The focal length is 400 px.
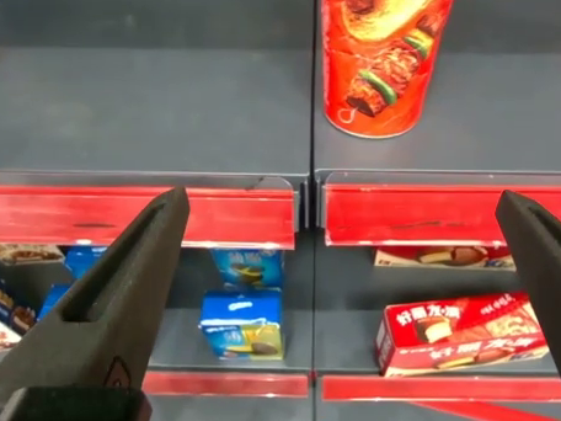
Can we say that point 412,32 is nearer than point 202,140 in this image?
Yes

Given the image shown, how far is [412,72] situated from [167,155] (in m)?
0.158

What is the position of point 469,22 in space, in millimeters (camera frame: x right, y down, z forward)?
(161, -160, 328)

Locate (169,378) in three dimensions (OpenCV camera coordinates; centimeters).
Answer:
(-15.7, 24.0, 58.6)

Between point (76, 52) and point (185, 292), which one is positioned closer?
point (76, 52)

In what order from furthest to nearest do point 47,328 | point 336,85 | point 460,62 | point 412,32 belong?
point 460,62 > point 336,85 > point 412,32 > point 47,328

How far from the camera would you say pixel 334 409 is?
60.4 centimetres

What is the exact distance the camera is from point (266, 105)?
0.287 meters

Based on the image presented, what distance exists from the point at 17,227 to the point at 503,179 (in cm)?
30.4

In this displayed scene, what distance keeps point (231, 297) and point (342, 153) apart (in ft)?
0.984

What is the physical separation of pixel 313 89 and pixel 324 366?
16.24 inches

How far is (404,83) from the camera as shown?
8.83 inches

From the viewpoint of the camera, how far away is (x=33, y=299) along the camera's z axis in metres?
0.642

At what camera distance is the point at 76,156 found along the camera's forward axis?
0.270 m

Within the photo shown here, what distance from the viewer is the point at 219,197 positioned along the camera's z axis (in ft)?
0.809

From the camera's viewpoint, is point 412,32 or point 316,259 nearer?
point 412,32

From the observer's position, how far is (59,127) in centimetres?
28.9

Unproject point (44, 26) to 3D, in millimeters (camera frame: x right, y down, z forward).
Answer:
(-205, -162, 372)

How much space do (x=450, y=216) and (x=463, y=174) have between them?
2.6 centimetres

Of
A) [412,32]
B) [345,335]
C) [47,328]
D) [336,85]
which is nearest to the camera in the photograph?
[47,328]

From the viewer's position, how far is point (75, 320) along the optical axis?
80 millimetres

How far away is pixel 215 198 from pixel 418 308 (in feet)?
1.146

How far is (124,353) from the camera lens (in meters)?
0.083
